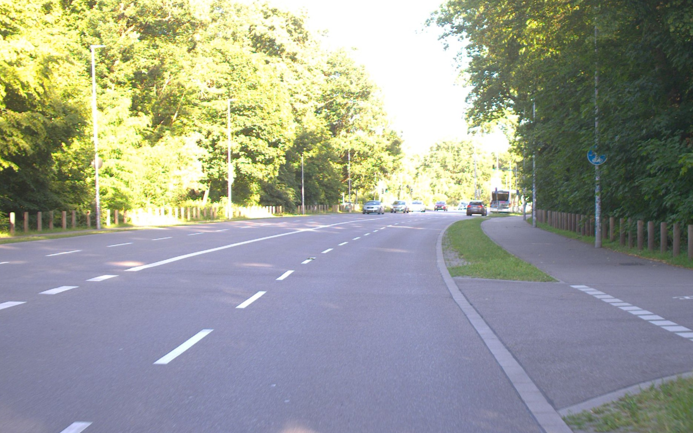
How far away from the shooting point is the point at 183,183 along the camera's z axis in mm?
77926

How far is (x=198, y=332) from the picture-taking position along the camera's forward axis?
14.2 metres

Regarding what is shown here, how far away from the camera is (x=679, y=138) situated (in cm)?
3019

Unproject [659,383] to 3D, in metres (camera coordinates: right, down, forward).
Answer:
(2.53, 1.34, 10.37)

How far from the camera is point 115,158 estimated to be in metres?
66.3

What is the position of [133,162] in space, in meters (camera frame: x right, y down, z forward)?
(-11.61, -2.91, 69.83)

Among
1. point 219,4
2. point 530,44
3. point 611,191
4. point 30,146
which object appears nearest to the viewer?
point 611,191

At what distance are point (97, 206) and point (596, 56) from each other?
3136 centimetres

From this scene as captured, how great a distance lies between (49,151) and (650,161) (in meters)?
23.6

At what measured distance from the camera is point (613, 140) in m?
35.6

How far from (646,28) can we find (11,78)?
2091 cm

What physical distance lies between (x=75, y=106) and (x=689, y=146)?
24490 mm

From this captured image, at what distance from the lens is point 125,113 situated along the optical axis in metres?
67.5

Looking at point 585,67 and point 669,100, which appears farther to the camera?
point 585,67

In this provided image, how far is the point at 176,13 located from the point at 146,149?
8.94 m

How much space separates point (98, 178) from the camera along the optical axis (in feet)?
200

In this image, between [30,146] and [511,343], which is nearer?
[511,343]

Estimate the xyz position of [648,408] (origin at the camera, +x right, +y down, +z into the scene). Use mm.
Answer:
(2203, 1393, 9359)

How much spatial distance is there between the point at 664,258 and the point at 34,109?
2411 cm

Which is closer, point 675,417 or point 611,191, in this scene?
point 675,417

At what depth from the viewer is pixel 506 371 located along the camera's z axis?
1145cm

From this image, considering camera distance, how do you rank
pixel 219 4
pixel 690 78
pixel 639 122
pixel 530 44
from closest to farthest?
1. pixel 690 78
2. pixel 639 122
3. pixel 530 44
4. pixel 219 4

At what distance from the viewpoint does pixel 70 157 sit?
187 feet
